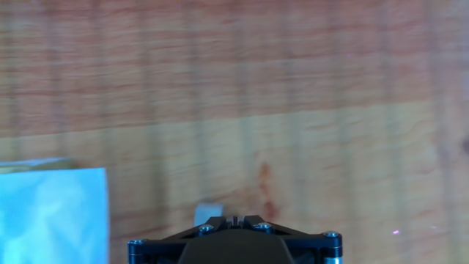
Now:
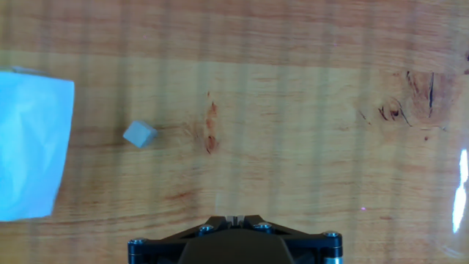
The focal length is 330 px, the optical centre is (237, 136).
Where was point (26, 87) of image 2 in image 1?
[46, 185]
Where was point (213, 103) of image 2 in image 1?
[265, 163]
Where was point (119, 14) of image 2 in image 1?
[142, 77]
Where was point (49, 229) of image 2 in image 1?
out of view
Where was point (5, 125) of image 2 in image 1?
[26, 234]
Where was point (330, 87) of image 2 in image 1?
[400, 125]
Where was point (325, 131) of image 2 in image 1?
[402, 178]
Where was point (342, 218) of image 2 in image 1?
out of view
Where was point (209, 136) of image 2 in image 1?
[267, 203]
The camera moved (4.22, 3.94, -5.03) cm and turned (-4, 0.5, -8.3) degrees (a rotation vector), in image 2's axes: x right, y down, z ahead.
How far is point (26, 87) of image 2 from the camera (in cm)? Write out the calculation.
Same point in image 1: (46, 185)
Lens distortion: small
With the camera's turn undone = (46, 185) rotated by (4, -0.5, 8.3) degrees = (40, 134)
Parallax in y = 134 − 87 = 47 px
Pixels from centre = 134 − 136 = -2 px
Depth = (focal length × move down − pixels from centre × move ahead) ÷ parallax = (330 × 3.94 − (-2) × (-5.03)) ÷ 47 = (1300.2 − 10.06) ÷ 47 = 1290.14 ÷ 47 = 27.4 cm
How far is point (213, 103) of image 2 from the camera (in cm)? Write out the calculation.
Same point in image 1: (265, 163)
Lens distortion: small
With the camera's turn undone = (265, 163) rotated by (4, -0.5, 8.3) degrees = (260, 144)
Parallax in x = 260 − 213 = 47 px
Pixels from centre = 260 − 237 = 23 px
Depth = (focal length × move right − pixels from centre × move ahead) ÷ parallax = (330 × 4.22 − 23 × (-5.03)) ÷ 47 = (1392.6 − (-115.69)) ÷ 47 = 1508.29 ÷ 47 = 32.1 cm
